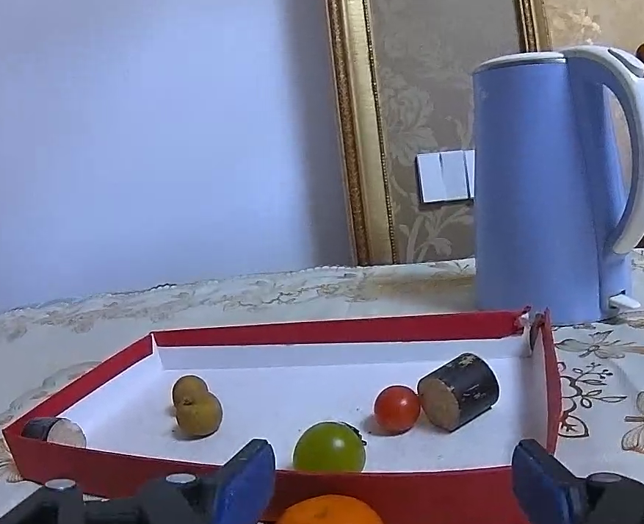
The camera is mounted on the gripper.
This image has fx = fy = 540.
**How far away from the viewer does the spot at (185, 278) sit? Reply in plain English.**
The depth of the spot at (185, 278) is 110.2 cm.

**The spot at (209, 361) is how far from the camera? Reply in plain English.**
The z-distance from the camera to the spot at (209, 361) is 44.1 cm.

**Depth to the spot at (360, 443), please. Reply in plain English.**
From the lens, the spot at (360, 443) is about 25.0 cm away.

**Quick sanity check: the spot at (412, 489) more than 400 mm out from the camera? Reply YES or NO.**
NO.

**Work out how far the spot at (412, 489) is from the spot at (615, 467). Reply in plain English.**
The real-world distance between the spot at (412, 489) and the spot at (615, 467) is approximately 10.7 cm.

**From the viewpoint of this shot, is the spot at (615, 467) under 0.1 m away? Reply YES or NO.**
NO.

